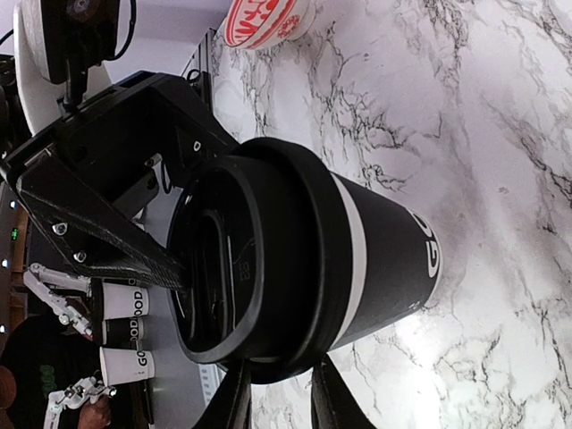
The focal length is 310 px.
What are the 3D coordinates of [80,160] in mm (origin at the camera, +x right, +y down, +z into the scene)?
(-91, -24, 121)

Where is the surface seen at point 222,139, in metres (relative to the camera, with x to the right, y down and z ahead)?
(-0.025, -0.033, 0.135)

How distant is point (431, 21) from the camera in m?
0.165

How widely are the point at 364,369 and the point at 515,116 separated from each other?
18.0 centimetres

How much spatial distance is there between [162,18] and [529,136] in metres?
0.588

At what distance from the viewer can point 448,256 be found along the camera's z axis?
0.151m

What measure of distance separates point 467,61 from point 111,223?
203 millimetres

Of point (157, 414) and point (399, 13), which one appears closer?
point (399, 13)

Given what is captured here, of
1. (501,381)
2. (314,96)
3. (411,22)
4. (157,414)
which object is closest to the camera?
(501,381)

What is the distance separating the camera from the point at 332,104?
0.780 ft

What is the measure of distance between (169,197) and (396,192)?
1.472 ft

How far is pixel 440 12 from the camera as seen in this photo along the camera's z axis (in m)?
0.159

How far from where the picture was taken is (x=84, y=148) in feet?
0.396

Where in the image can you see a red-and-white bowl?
(264, 18)

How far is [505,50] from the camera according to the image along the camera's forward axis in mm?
126

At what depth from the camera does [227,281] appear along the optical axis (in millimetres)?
107

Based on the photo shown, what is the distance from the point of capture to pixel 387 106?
194 mm

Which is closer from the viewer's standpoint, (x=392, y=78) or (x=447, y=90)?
(x=447, y=90)
